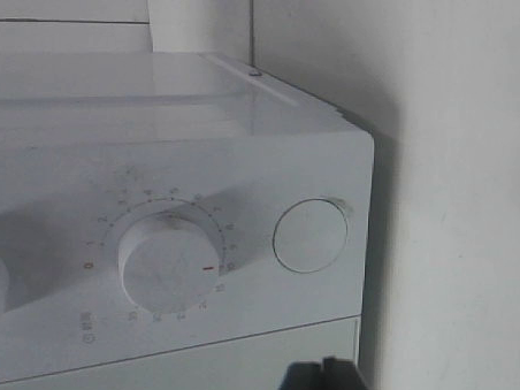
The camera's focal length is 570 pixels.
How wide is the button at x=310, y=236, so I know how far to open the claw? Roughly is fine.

3 centimeters

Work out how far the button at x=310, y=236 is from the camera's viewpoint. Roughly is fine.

25 centimeters

